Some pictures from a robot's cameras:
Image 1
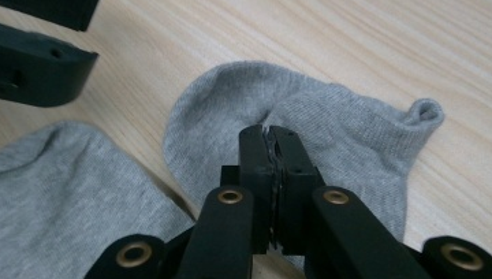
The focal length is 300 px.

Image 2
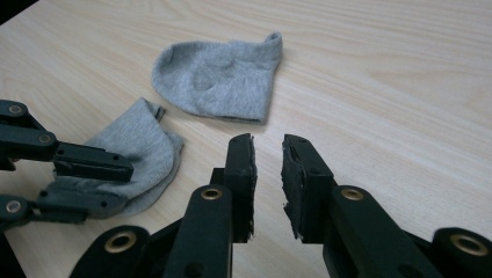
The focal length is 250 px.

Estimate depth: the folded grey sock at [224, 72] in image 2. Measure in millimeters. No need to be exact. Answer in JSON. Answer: {"value_mm": 198}
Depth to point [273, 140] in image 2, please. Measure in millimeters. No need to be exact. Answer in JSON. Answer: {"value_mm": 169}
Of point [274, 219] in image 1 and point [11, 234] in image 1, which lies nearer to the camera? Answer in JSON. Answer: {"value": "point [274, 219] in image 1"}
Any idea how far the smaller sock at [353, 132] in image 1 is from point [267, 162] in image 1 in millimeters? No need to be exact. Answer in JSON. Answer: {"value_mm": 55}
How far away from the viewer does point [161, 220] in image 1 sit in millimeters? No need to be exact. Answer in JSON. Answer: {"value_mm": 110}
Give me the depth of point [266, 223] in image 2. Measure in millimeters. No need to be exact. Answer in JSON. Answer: {"value_mm": 141}
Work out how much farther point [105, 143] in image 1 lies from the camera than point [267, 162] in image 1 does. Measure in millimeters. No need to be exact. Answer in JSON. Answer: {"value_mm": 46}
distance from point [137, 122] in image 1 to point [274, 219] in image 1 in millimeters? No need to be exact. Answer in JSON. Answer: {"value_mm": 83}
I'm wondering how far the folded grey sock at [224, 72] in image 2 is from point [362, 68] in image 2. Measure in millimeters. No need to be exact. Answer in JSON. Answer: {"value_mm": 103}
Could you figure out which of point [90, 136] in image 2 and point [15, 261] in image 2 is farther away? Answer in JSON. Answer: {"value": "point [90, 136] in image 2"}
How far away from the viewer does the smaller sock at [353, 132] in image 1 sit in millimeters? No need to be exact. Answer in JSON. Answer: {"value_mm": 118}
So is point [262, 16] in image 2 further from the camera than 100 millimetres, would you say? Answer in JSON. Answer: {"value": true}
